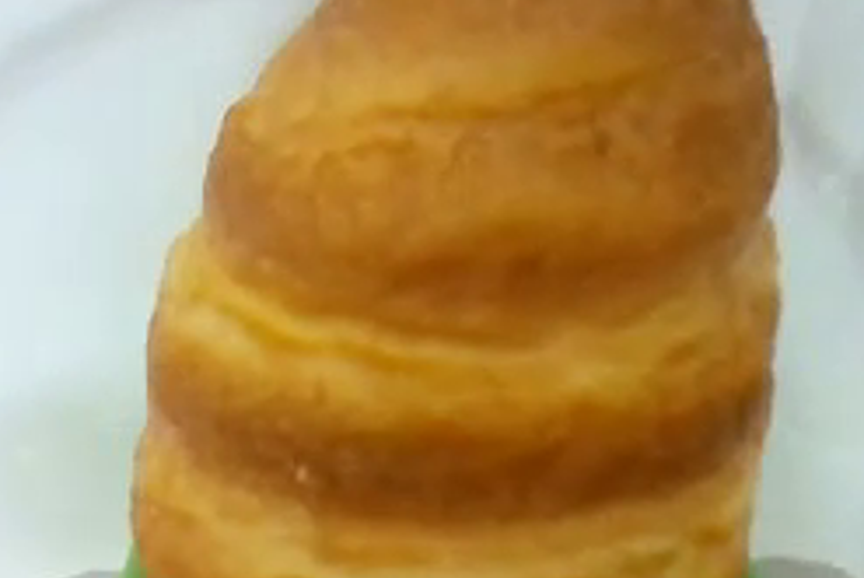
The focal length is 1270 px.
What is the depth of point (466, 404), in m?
0.097
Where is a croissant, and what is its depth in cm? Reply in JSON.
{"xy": [477, 331], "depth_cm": 9.7}
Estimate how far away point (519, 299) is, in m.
0.096
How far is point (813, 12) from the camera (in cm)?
12.5
